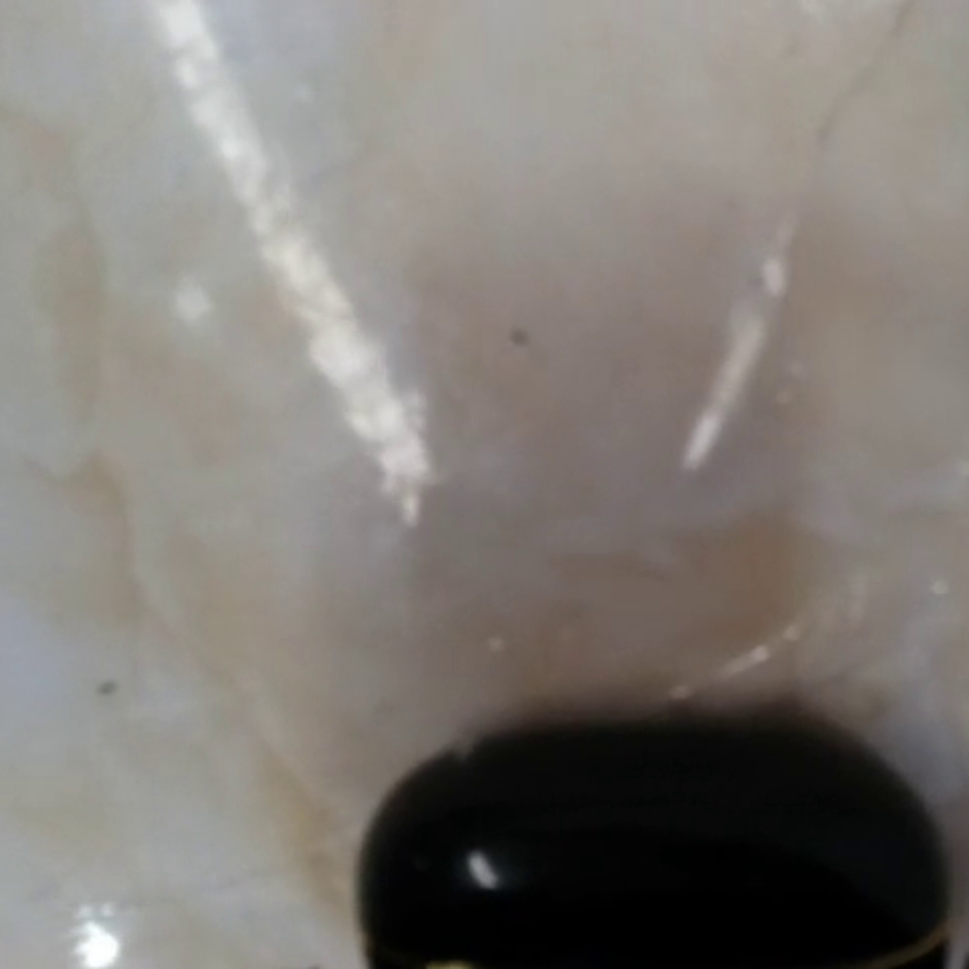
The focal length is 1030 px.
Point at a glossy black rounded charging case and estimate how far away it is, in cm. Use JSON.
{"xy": [681, 842], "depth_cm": 8.4}
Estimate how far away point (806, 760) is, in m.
0.09
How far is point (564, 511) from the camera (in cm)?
9.2
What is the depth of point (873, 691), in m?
0.09
